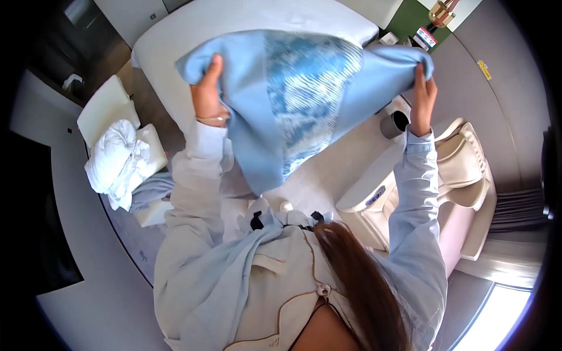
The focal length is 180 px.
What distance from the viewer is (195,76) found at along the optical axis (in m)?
0.21

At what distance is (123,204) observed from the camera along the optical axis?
89.8 centimetres

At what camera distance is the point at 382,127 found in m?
1.44

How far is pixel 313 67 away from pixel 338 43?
5.7 centimetres

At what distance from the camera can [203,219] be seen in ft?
0.98

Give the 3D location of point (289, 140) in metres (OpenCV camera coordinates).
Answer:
(0.016, -0.070, 0.387)

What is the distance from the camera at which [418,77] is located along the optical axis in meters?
0.23

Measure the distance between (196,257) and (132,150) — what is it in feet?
3.84

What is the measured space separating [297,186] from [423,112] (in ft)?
4.04

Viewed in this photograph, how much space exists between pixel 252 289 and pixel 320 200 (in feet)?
4.17

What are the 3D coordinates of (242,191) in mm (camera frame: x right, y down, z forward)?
(-225, 113, 1006)

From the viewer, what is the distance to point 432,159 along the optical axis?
25.5 centimetres

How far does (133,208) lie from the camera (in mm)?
980

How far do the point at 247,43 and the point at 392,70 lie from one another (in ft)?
0.79

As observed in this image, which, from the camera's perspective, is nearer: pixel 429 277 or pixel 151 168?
pixel 429 277

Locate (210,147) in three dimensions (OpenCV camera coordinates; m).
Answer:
(-0.115, -0.040, 0.270)

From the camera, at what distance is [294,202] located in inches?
56.13

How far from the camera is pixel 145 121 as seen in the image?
1.51 m

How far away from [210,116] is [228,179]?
771 millimetres
